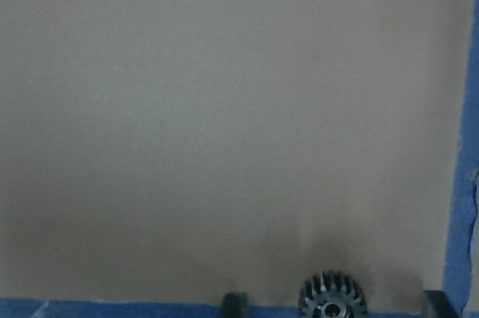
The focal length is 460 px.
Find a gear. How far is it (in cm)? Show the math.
Location: (332, 308)
Opposite edges: (299, 308), (366, 308)
Span in pixels = 366 - 299 = 67 px
True span ≈ 2.2 cm
Distance = focal length × true span / span in pixels = 460 × 2.2 / 67 = 15.1 cm
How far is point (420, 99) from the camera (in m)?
0.144
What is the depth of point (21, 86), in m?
0.140
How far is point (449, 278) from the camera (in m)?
0.154
